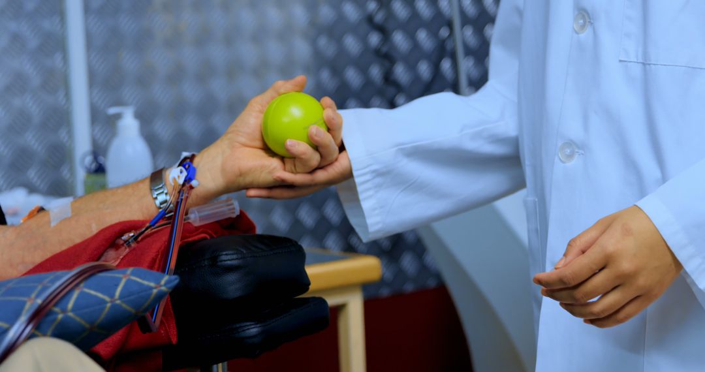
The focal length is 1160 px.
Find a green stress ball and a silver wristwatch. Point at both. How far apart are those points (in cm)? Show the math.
Green stress ball: pixel (291, 121), depth ≈ 125.5 cm
Silver wristwatch: pixel (158, 188), depth ≈ 127.3 cm
Gap in the image plane ≈ 16.4 cm
Depth gap = 127.3 − 125.5 = 1.8 cm
Total distance = √(gap in the image plane² + depth gap²) = √(16.4² + 1.8²) = 16.5 cm
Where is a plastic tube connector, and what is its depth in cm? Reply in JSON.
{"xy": [213, 212], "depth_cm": 123.5}
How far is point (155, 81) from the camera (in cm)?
186.4
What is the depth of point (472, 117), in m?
1.295
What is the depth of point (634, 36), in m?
1.116
